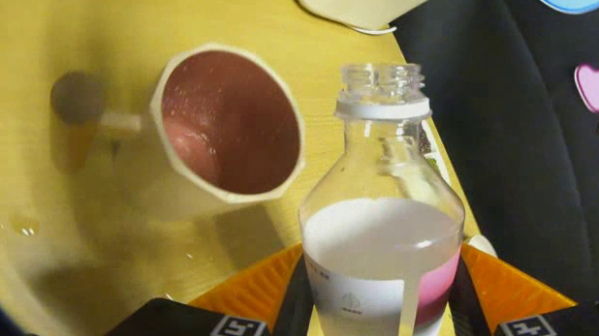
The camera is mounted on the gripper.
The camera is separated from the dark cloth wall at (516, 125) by 54.4 cm.
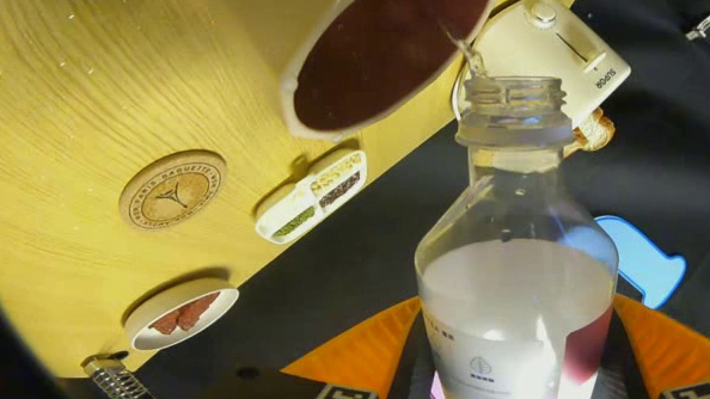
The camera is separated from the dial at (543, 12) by 38.0 cm.
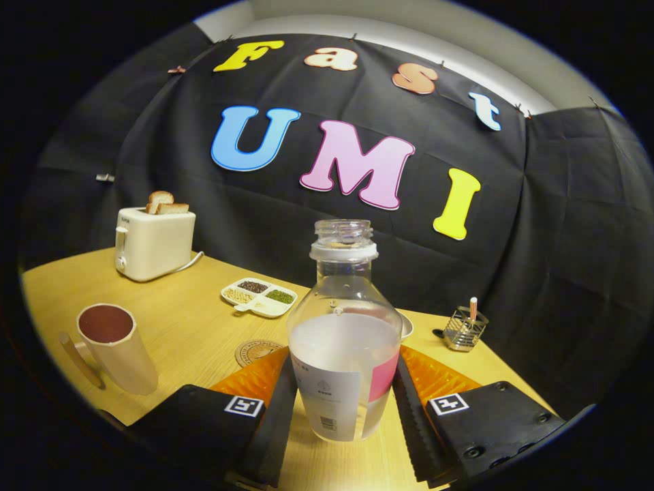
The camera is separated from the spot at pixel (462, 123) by 65.7 cm.
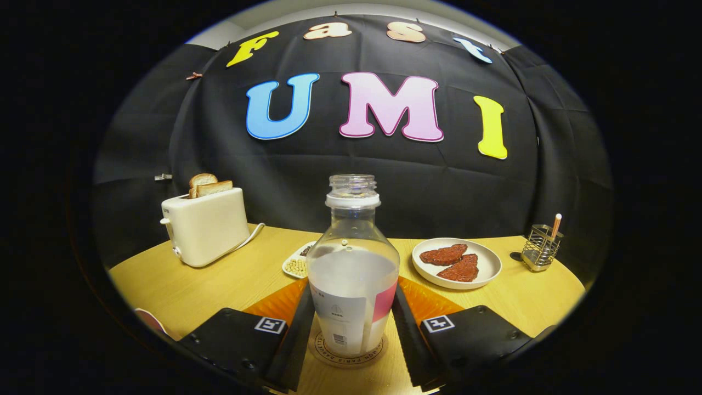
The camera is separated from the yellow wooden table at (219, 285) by 21.7 cm.
